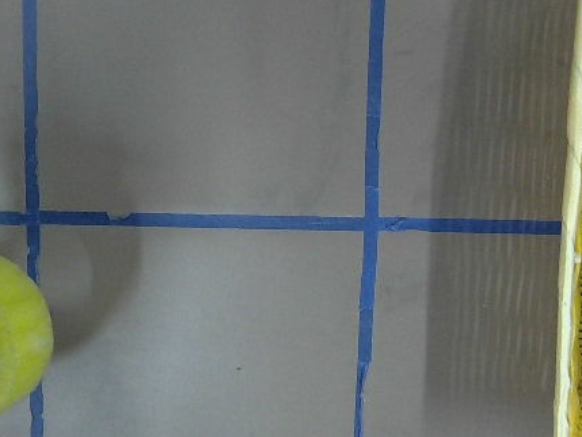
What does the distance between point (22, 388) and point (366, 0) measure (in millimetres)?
338

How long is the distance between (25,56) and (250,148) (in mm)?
171

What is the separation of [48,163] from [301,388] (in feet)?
0.80

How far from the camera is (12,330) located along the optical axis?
1.171ft

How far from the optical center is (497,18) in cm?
44.2

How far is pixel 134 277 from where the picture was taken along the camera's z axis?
1.488 feet

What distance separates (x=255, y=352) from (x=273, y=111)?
17.3cm

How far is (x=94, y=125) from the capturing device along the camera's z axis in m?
0.45

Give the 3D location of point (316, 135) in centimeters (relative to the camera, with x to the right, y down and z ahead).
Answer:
(1.8, -5.8, 44.7)

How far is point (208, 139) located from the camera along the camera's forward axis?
0.45 m

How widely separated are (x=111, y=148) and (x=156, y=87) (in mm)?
54

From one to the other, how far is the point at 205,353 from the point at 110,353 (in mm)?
70

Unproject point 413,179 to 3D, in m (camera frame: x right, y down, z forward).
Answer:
(0.086, -0.027, 0.448)

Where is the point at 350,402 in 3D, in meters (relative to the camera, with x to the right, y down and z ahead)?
(0.044, 0.135, 0.458)

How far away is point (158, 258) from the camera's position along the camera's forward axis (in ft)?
1.49

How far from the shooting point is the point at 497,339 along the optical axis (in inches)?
17.91

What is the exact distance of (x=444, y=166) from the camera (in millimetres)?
448

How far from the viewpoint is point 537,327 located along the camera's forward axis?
45.5 cm
